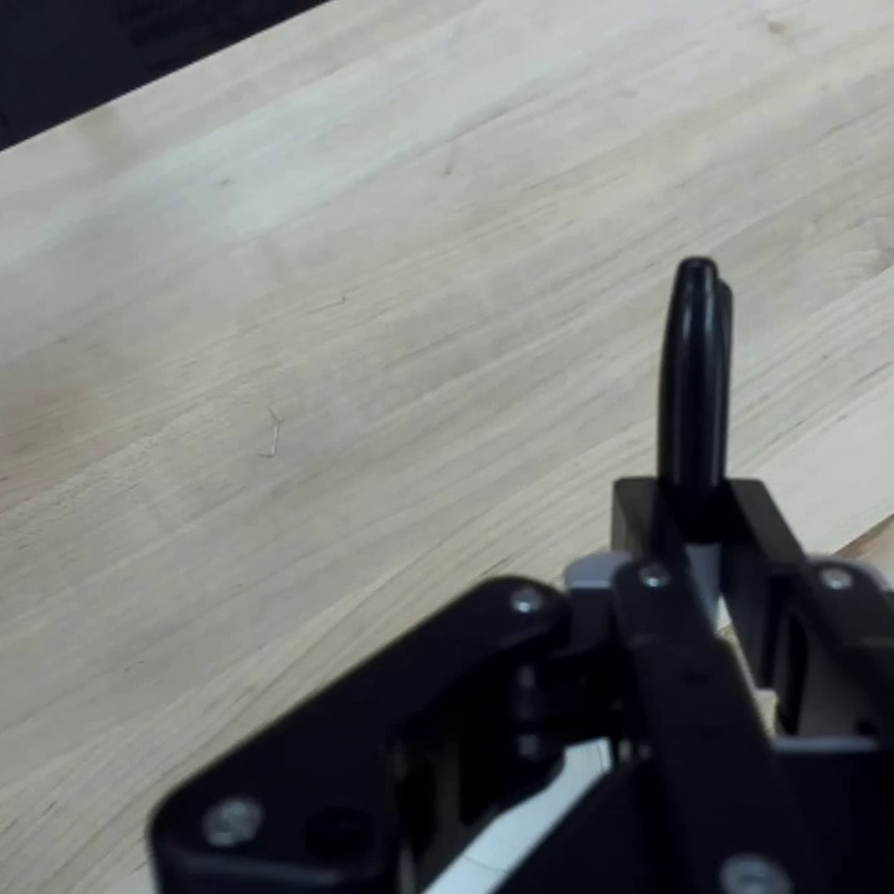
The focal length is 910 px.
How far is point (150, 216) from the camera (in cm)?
32.2
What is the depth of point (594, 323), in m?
0.347
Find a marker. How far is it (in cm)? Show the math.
Position in the image: (697, 373)
Endpoints: (688, 501), (701, 256)
Apparent size = √((701 - 688)² + (501 - 256)²) = 245 px
Real size ≈ 4.3 cm
Depth = focal length × real size / apparent size = 910 × 4.3 / 245 = 16.0 cm
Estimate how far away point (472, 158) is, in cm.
34.4
